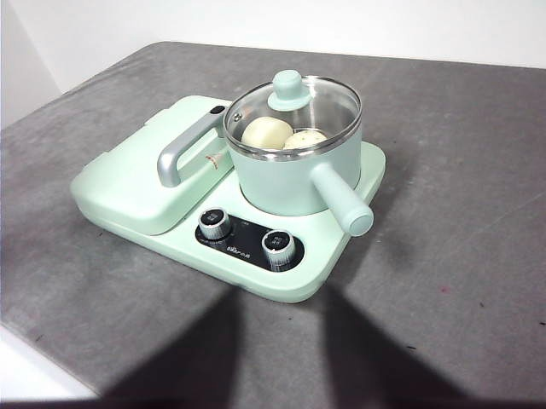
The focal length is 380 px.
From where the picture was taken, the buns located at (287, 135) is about 459 mm away.
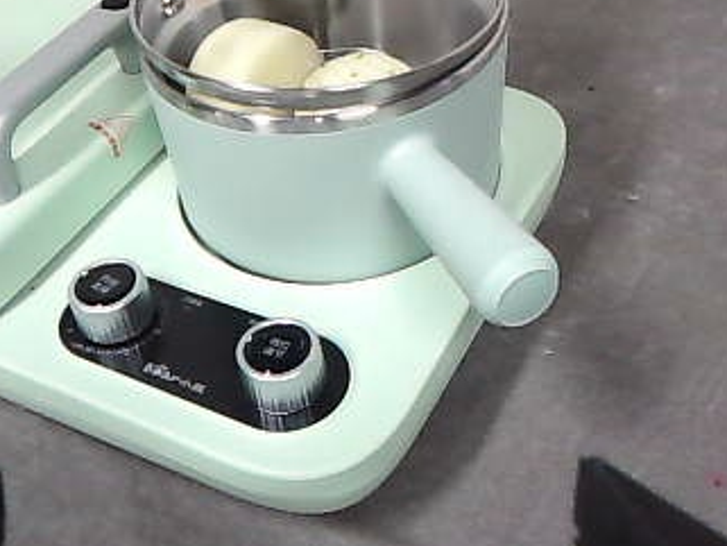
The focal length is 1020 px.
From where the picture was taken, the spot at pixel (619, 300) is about 488 mm away.
